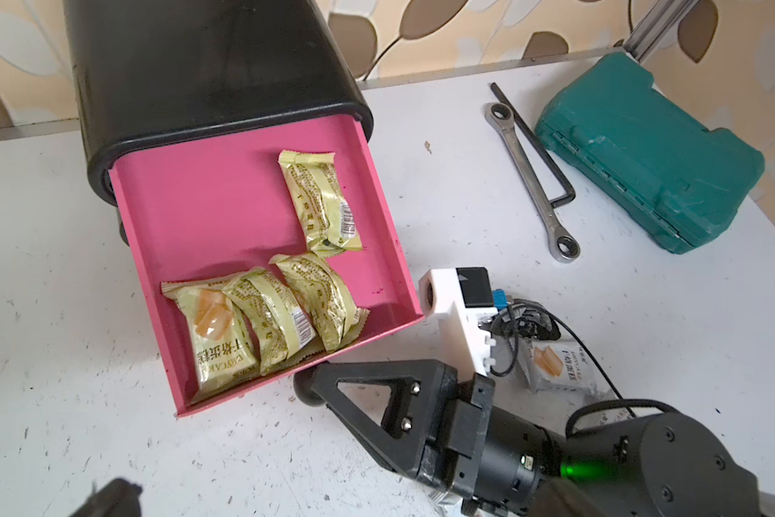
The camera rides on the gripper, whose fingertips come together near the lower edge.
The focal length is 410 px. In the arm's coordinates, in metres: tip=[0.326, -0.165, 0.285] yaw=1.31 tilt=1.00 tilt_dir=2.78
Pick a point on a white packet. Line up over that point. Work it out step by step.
White packet: at (557, 371)
Going straight down, the gripper lands at: (288, 514)
Gap right in the image ≈ 0.253 m
Gap up in the image ≈ 0.114 m
Image right, in the arm's axes = (cos(yaw), sin(yaw)) = (cos(1.31), sin(1.31)) = (0.258, 0.966)
Image up, in the arm's axes = (-sin(yaw), cos(yaw)) = (-0.966, 0.258)
Move = gap right × image right + gap up × image up = 0.253 × (0.258, 0.966) + 0.114 × (-0.966, 0.258) = (-0.045, 0.274) m
Goal = tip + move = (0.326, -0.165) + (-0.045, 0.274) = (0.281, 0.109) m
Length of the move = √((-0.045)² + 0.274²) = 0.278 m
Lined up already (within 0.02 m)? 0.278 ≥ 0.02, so no
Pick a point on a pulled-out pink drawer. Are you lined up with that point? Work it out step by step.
Pulled-out pink drawer: at (239, 208)
Going straight down, the gripper lands at: (288, 514)
Gap right in the image ≈ -0.053 m
Gap up in the image ≈ 0.184 m
Image right, in the arm's axes = (cos(yaw), sin(yaw)) = (cos(1.31), sin(1.31)) = (0.258, 0.966)
Image up, in the arm's axes = (-sin(yaw), cos(yaw)) = (-0.966, 0.258)
Move = gap right × image right + gap up × image up = -0.053 × (0.258, 0.966) + 0.184 × (-0.966, 0.258) = (-0.191, -0.004) m
Goal = tip + move = (0.326, -0.165) + (-0.191, -0.004) = (0.135, -0.169) m
Length of the move = √((-0.191)² + (-0.004)²) = 0.191 m
Lined up (within 0.02 m)? 0.191 ≥ 0.02, so no
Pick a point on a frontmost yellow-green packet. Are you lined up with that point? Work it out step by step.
Frontmost yellow-green packet: at (214, 341)
Going straight down, the gripper lands at: (288, 514)
Gap right in the image ≈ -0.058 m
Gap up in the image ≈ 0.091 m
Image right, in the arm's axes = (cos(yaw), sin(yaw)) = (cos(1.31), sin(1.31)) = (0.258, 0.966)
Image up, in the arm's axes = (-sin(yaw), cos(yaw)) = (-0.966, 0.258)
Move = gap right × image right + gap up × image up = -0.058 × (0.258, 0.966) + 0.091 × (-0.966, 0.258) = (-0.103, -0.033) m
Goal = tip + move = (0.326, -0.165) + (-0.103, -0.033) = (0.223, -0.198) m
Length of the move = √((-0.103)² + (-0.033)²) = 0.108 m
Lined up (within 0.02 m)? 0.108 ≥ 0.02, so no
